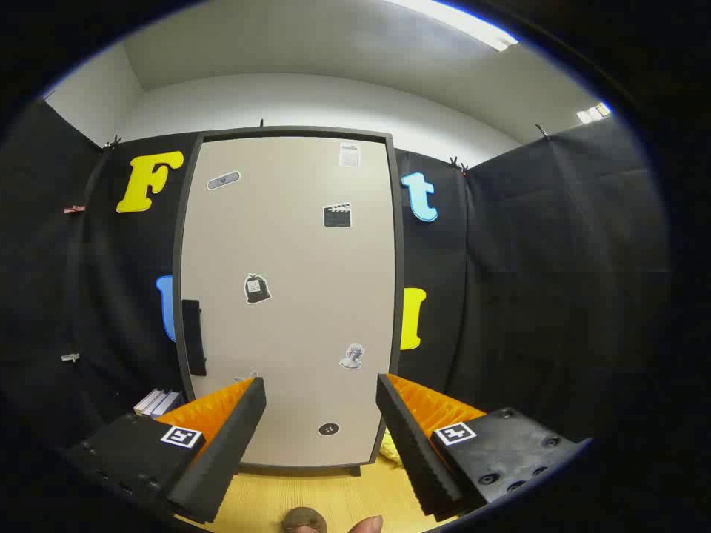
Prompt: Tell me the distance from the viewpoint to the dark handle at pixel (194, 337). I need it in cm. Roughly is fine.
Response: Depth: 33 cm.

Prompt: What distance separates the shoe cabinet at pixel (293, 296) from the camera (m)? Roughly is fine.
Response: About 0.38 m from the camera.

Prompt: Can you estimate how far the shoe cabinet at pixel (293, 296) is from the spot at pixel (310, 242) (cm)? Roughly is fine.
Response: The distance is about 11 cm.

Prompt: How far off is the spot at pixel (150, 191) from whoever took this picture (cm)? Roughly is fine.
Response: I'd say 69 cm.

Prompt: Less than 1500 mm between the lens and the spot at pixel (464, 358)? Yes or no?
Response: yes

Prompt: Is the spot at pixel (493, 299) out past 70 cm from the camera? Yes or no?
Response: yes

